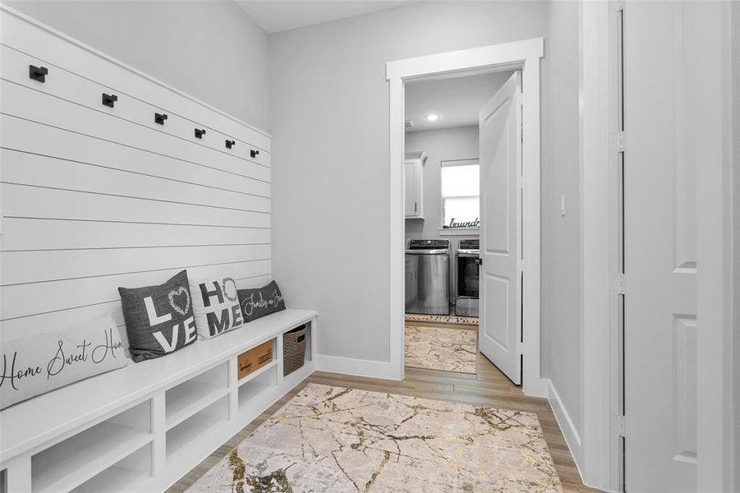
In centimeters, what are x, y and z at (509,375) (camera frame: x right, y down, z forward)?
(103, 94, 268)

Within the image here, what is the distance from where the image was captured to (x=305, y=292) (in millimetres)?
2996

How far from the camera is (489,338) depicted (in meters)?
3.11

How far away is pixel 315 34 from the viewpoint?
116 inches

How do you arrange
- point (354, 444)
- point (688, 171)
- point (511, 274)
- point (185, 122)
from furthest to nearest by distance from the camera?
1. point (511, 274)
2. point (185, 122)
3. point (354, 444)
4. point (688, 171)

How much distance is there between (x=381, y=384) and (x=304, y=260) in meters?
1.14

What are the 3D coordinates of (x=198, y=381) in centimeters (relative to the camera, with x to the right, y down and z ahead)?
(-95, 75, 203)

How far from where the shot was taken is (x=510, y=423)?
2.07 metres

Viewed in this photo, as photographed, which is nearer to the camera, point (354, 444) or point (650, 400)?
point (650, 400)

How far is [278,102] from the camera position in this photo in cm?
307

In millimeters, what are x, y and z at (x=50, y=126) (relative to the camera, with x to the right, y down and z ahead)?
(-1334, -503, 1526)

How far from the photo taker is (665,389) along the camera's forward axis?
4.48 feet

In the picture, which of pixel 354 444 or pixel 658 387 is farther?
pixel 354 444

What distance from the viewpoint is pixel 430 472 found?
64.2 inches

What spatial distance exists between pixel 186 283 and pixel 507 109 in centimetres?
252

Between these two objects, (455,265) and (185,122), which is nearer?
(185,122)

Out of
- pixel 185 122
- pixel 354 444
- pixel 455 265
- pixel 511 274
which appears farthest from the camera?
pixel 455 265

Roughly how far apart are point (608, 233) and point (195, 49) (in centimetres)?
257

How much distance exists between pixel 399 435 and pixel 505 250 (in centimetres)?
156

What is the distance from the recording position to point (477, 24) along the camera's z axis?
2.57m

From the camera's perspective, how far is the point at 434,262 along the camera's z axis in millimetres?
5172

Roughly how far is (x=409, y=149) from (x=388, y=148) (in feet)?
10.7

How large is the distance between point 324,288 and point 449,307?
9.11 feet
